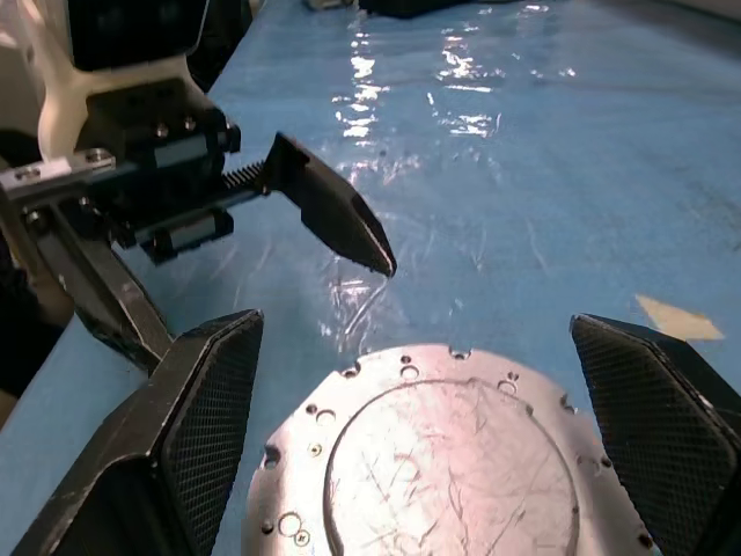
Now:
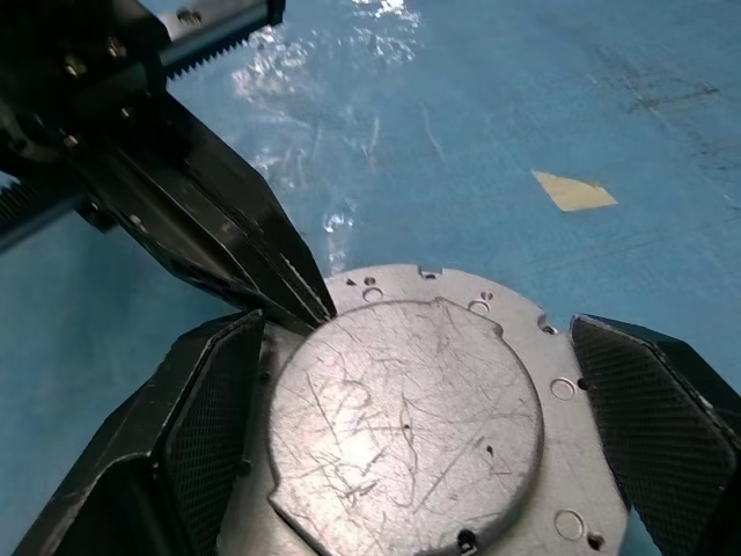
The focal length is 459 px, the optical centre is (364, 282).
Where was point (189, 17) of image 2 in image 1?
moved
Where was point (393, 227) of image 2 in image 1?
[497, 330]
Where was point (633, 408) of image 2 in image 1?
on the gripper
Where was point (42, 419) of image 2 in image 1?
hidden
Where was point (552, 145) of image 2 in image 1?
[655, 272]
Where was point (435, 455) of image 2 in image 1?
moved
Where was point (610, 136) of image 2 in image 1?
[716, 270]
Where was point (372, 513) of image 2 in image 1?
out of view
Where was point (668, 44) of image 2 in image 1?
out of view
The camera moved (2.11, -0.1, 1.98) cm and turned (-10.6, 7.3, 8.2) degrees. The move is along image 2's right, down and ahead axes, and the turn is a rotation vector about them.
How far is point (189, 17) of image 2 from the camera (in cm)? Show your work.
Same point in image 1: it moved, so can't triangulate
Estimated depth ≈ 12.4 cm
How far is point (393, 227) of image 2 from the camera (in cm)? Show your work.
Same point in image 1: (497, 330)
Lens distortion: small
Corrected for the turn = (497, 330) rotated by (10.6, -7.3, -8.2) degrees = (435, 230)
Disparity in x = 435 - 393 = 42 px
Pixels from centre = 435 - 364 = 71 px
Depth = (focal length · move right - pixels from centre · move ahead) / disparity = (459 · 2.11 - 71 · 1.98) / 42 = (968.49 - 140.58) / 42 = 827.91 / 42 = 19.7 cm
